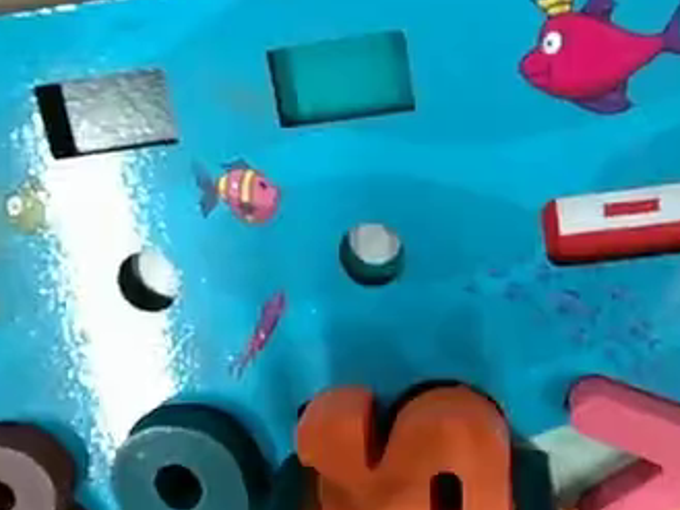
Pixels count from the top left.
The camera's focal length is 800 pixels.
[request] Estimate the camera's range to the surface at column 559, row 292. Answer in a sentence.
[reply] The surface at column 559, row 292 sits about 150 mm away.
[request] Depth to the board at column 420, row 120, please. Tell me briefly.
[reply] Somewhere near 147 mm.
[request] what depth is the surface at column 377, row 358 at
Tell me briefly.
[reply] Somewhere near 162 mm.
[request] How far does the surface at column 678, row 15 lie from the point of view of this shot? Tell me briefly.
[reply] Depth: 132 mm.
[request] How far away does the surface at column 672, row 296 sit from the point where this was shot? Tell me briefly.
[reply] 146 mm or so.
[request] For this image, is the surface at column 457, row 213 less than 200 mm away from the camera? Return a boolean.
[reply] True
